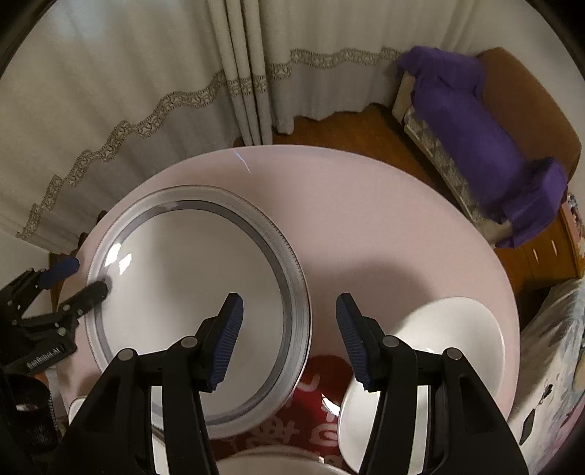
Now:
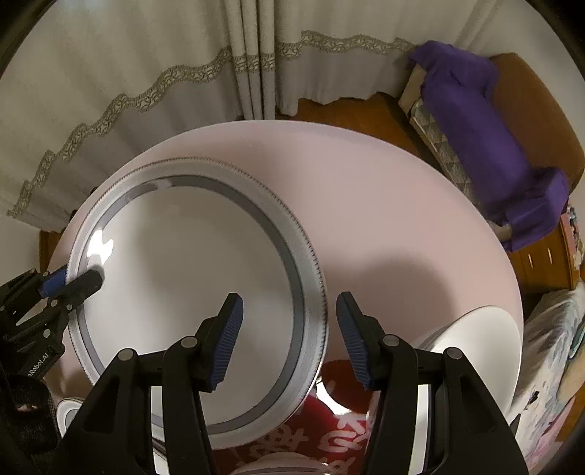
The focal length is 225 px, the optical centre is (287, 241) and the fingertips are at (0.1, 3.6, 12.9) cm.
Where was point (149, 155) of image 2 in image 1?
[156, 182]
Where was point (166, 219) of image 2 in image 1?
[174, 236]
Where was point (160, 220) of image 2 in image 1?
[169, 237]
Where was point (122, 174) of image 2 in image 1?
[132, 199]
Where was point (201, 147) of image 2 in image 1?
[203, 175]
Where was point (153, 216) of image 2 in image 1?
[163, 234]
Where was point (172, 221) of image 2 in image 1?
[179, 238]
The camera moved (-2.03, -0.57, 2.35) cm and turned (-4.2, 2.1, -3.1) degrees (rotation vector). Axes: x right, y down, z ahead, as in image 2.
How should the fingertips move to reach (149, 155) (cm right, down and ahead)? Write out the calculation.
In image 1: (156, 182)
Lens distortion: too large to triangulate
Depth ≈ 14.5 cm
Right of the camera ≈ -10.9 cm
Down from the camera ≈ -6.8 cm
From the fingertips = (right, down, depth) - fingertips = (-10.9, -6.8, 14.5) - (0.1, 3.6, 12.9) = (-11.0, -10.4, 1.6) cm
Between the fingers? no
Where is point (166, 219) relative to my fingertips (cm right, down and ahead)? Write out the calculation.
In image 1: (174, 236)
Lens distortion: too large to triangulate
Depth ≈ 13.7 cm
Right of the camera ≈ -8.2 cm
Down from the camera ≈ -1.5 cm
From the fingertips = (right, down, depth) - fingertips = (-8.2, -1.5, 13.7) - (0.1, 3.6, 12.9) = (-8.3, -5.1, 0.8) cm
Between the fingers? no
